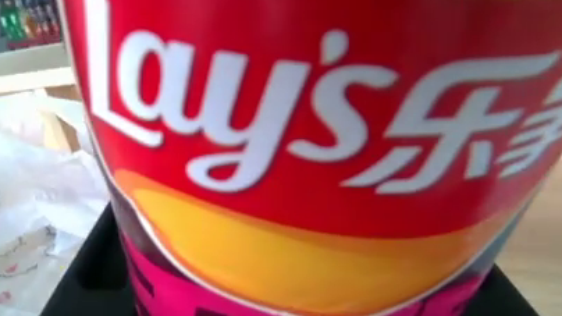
how far away is the spot at (28, 188) from the camera in this shot
(A) 77.5 inches (B) 18.1 inches (C) 37.4 inches
-> (B)
distance from camera to the spot at (57, 185)?
(A) 37.7 inches (B) 18.3 inches
-> (B)
How far into the scene is the spot at (74, 192), counting from the camera?
(A) 11.5 inches (B) 7.2 inches (C) 29.4 inches (D) 18.3 inches
-> (D)
Could you estimate how far the spot at (61, 259) is from the camera?
(A) 16.8 inches (B) 9.4 inches (C) 29.9 inches (D) 53.1 inches
-> (A)
Give me the depth of the spot at (81, 187).
(A) 18.3 inches (B) 12.6 inches
-> (A)
For the log: distance between the spot at (74, 192) and the spot at (81, 187)? Report lengths in inches.
-> 0.4 inches
